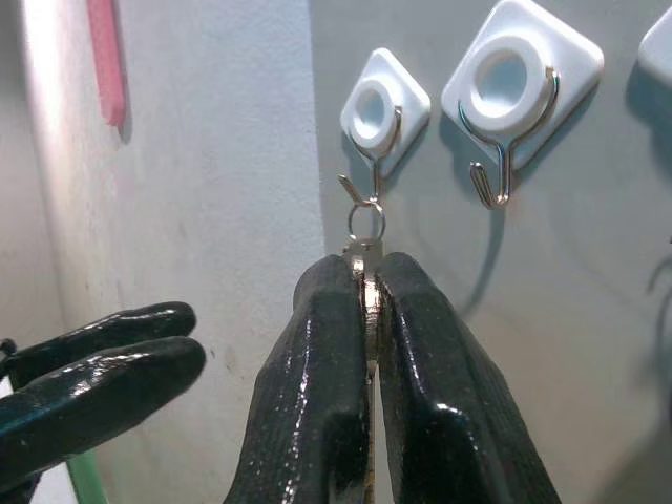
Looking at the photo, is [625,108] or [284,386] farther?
[625,108]

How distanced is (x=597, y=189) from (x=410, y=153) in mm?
70

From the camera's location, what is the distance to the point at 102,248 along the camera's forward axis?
785mm

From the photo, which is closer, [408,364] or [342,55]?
[408,364]

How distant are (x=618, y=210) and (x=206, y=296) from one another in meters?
0.37

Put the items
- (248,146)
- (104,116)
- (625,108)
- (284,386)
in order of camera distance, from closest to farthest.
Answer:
(284,386)
(625,108)
(248,146)
(104,116)

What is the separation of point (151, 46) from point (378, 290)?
0.43 meters

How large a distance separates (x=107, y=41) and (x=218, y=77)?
309 mm

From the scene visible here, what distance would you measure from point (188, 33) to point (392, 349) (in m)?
0.35

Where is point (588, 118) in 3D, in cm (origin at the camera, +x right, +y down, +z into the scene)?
(7.0, -3.6, 11.8)

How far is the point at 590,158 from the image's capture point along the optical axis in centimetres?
11.9

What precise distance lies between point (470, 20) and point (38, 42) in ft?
3.47

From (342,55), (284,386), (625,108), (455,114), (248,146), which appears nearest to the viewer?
(284,386)

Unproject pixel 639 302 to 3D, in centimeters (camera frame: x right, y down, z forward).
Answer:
(8.2, 1.5, 11.5)

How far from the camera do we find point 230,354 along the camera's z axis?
0.39 m

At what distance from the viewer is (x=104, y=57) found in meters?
0.52

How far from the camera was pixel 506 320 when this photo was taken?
0.15 meters

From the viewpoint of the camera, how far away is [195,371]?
0.538 feet

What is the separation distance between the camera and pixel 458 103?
14.1 centimetres

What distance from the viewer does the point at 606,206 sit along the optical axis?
118 millimetres

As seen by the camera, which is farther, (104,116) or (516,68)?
(104,116)

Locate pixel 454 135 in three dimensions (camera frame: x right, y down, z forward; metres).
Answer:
(0.042, -0.040, 0.152)

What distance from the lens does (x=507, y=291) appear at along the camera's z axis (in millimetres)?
146
